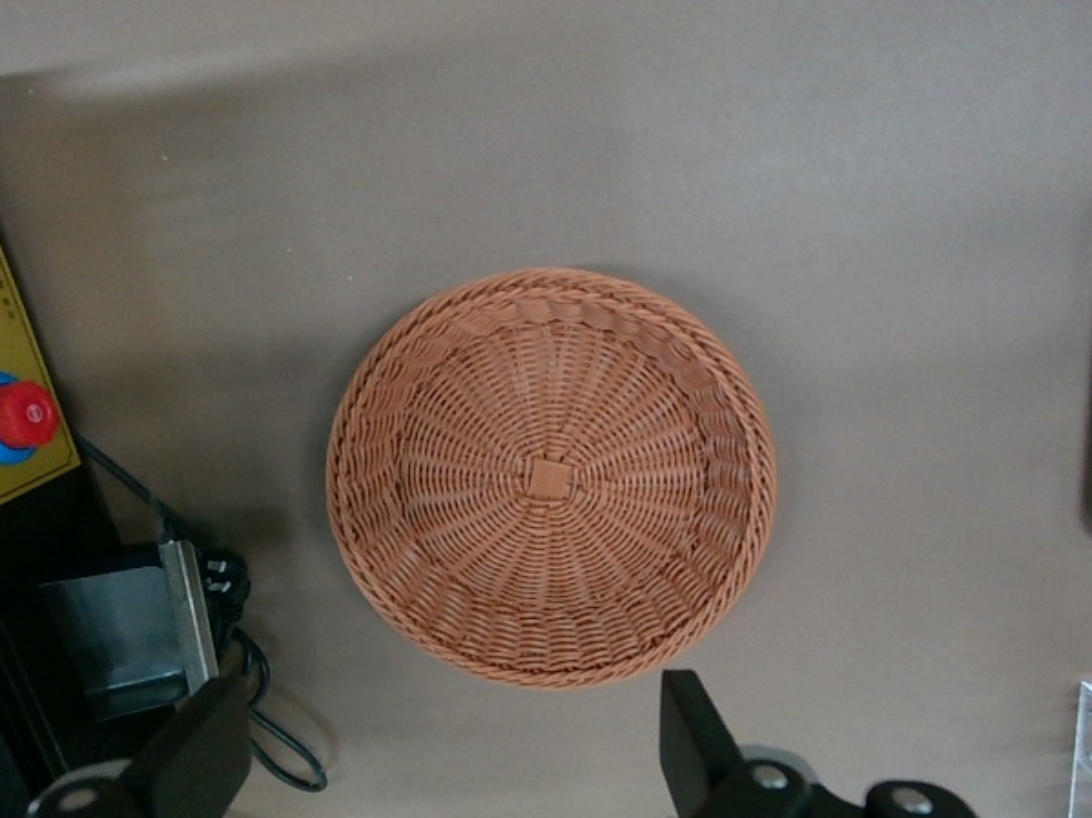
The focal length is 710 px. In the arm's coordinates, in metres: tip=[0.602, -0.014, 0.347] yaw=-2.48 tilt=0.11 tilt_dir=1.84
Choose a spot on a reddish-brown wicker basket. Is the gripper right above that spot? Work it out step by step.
Reddish-brown wicker basket: at (553, 454)
Where the gripper would land: (546, 396)
Error right in the picture ≈ 0.004 m
Error up in the picture ≈ -0.042 m
Picture right, in the arm's axes = (cos(yaw), sin(yaw)) = (cos(-2.48), sin(-2.48)) = (-0.789, -0.614)
Picture up, in the arm's axes = (-sin(yaw), cos(yaw)) = (0.614, -0.789)
Move = error right × picture right + error up × picture up = 0.004 × (-0.789, -0.614) + (-0.042) × (0.614, -0.789) = (-0.029, 0.031) m
New position = tip + move = (0.602, -0.014) + (-0.029, 0.031) = (0.573, 0.017) m
Distance to move = √((-0.029)² + 0.031²) = 0.042 m
Lined up (within 0.02 m)? 0.042 ≥ 0.02, so no
